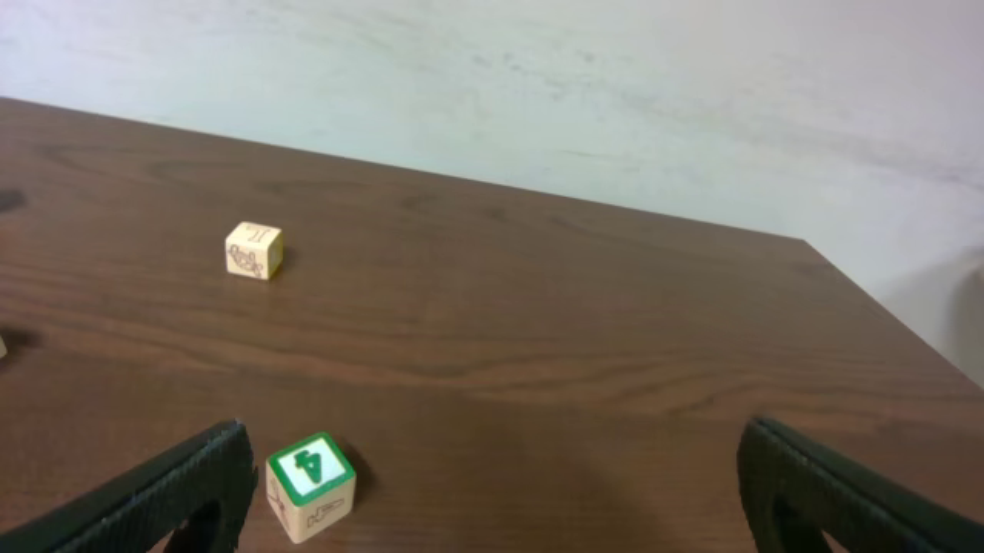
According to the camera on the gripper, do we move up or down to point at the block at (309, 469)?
down
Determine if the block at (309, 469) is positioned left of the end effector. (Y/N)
Y
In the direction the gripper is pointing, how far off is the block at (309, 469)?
0.093m
